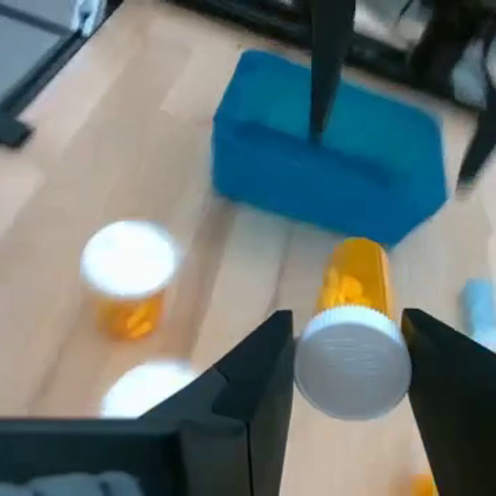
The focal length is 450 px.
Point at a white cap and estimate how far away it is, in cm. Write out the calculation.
Position in the image: (350, 357)
Endpoints: (352, 306), (352, 419)
Span in pixels = 419 - 306 = 113 px
Physical span ~ 2.5 cm
Distance = focal length * physical span / span in pixels = 450 * 2.5 / 113 = 10.0 cm
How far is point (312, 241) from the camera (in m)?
0.362
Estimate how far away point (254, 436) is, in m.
0.062
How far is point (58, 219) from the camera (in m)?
0.305
